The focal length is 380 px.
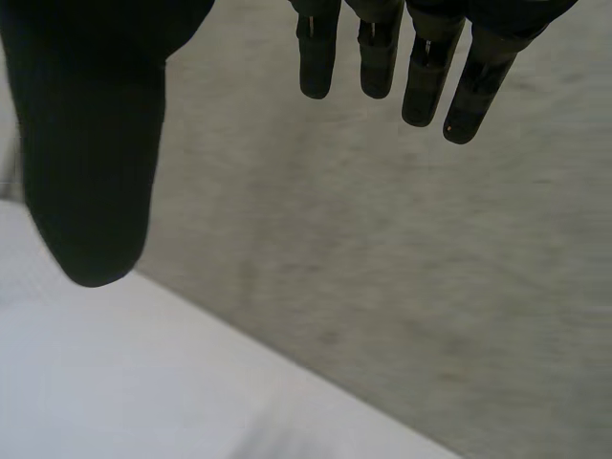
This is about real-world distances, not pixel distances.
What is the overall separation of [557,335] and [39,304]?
29.27 inches

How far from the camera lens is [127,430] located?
393 millimetres

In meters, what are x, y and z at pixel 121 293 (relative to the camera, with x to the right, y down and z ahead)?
(-0.307, 0.113, 0.637)

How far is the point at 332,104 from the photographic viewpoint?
62.8 cm

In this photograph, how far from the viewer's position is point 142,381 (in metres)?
0.469

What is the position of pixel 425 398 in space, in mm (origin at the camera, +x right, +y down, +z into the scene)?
(200, 280, 610)

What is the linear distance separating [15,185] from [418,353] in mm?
897

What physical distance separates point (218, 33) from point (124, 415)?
0.618 metres

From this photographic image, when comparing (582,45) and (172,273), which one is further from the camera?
(172,273)

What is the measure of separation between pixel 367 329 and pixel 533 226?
0.299 metres

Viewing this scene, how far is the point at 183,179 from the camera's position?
0.711 m

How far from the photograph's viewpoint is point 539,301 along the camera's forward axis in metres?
0.556

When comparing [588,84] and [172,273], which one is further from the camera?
[172,273]

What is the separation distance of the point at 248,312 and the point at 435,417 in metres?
0.359

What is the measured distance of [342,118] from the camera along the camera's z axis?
625 millimetres

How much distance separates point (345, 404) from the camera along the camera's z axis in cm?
60.6

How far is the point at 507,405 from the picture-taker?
1.894 feet

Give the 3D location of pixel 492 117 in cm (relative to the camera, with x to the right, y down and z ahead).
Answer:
(28.3, -16.3, 55.7)

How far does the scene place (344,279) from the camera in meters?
0.637

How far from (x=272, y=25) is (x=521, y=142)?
0.449 meters
